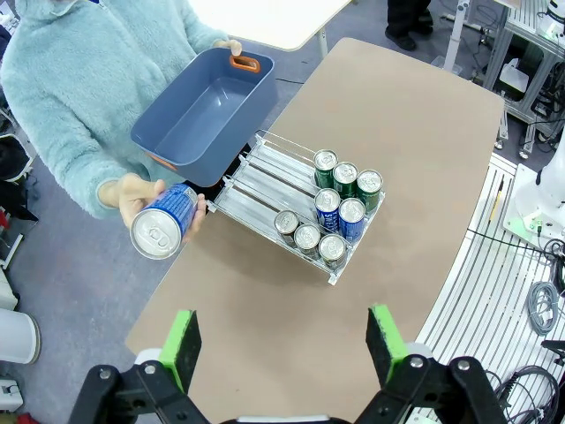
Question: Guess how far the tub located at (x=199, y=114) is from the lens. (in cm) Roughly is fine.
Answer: 68 cm

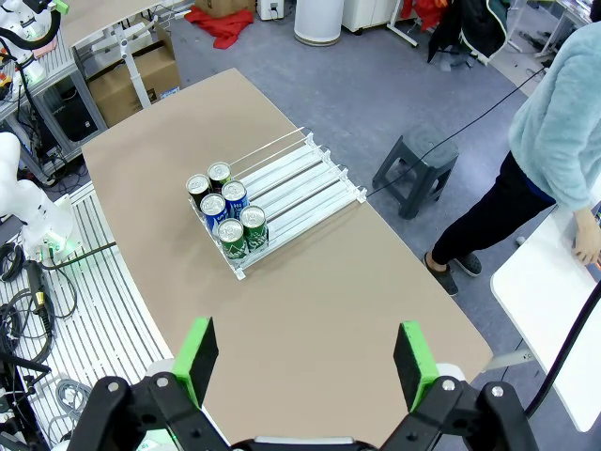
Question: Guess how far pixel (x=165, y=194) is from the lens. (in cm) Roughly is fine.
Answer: 84 cm

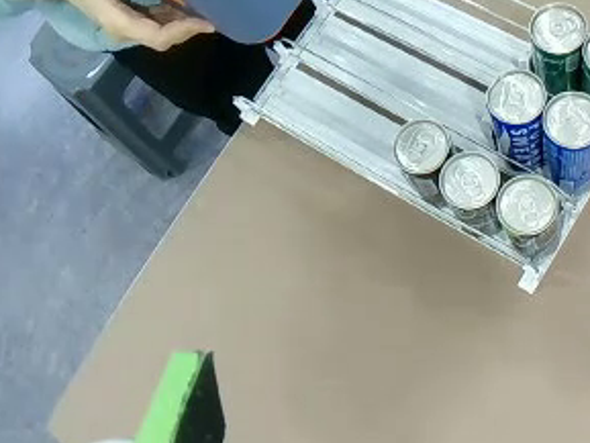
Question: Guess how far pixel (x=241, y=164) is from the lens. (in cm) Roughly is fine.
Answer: 82 cm

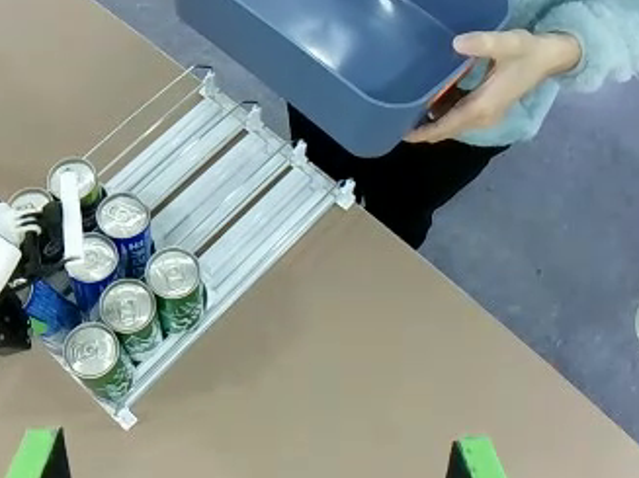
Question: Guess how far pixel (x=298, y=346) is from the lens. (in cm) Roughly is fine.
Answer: 77 cm

